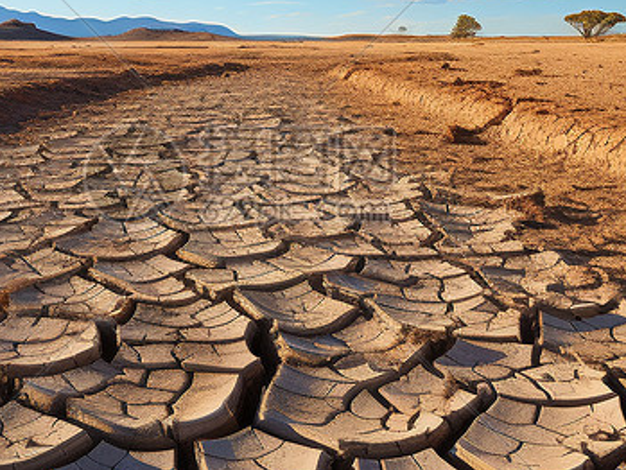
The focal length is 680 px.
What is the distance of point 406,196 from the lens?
498 centimetres

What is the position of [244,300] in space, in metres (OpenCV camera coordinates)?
(-0.31, 0.28, 3.01)

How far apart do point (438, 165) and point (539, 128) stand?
4.95 feet

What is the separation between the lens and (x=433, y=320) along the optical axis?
2.93 metres

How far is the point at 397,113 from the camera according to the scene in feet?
32.9

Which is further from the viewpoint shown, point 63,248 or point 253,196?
point 253,196

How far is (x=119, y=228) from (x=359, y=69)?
1368 centimetres

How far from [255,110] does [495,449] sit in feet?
28.1

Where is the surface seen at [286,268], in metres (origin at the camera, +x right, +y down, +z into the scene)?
(-0.15, 0.16, 3.46)

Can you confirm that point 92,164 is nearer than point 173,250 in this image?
No

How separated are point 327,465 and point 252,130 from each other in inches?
258

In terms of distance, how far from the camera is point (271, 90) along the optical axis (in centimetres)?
1356

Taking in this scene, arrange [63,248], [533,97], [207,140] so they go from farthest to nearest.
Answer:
[533,97] > [207,140] > [63,248]

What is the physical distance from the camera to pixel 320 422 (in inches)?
86.7

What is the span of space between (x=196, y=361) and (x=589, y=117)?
18.3 ft

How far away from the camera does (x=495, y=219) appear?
14.7 feet

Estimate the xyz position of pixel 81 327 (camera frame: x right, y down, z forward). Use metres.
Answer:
(-0.93, 0.36, 2.67)

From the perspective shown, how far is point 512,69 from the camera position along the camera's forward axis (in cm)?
1583

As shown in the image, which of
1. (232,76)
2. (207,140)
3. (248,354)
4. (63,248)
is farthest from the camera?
(232,76)

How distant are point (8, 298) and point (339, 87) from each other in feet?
41.6

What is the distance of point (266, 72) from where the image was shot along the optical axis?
64.1 feet

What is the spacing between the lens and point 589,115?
23.0ft

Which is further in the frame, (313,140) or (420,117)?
(420,117)
